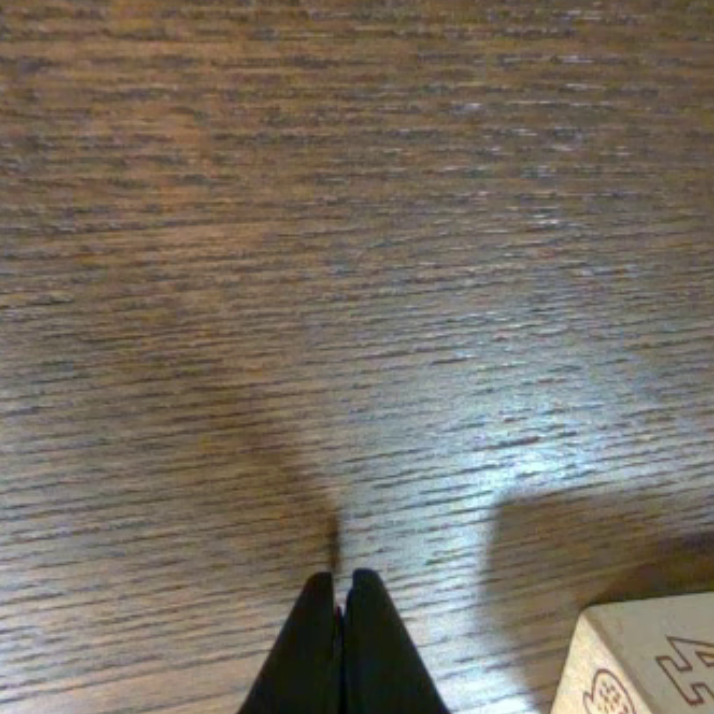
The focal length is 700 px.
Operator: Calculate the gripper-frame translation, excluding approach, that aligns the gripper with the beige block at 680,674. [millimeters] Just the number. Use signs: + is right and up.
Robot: 49, -14
